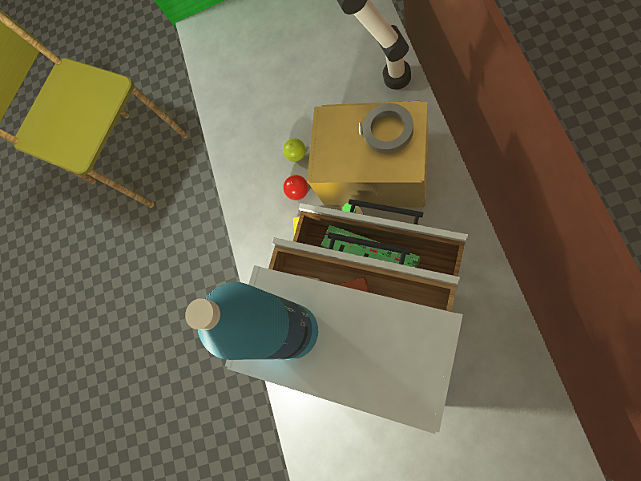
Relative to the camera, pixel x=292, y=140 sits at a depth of 4.1 ft.
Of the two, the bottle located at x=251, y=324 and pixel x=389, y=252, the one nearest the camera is the bottle located at x=251, y=324.
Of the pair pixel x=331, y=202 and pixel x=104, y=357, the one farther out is pixel x=104, y=357.
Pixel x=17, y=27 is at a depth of 5.7 ft.
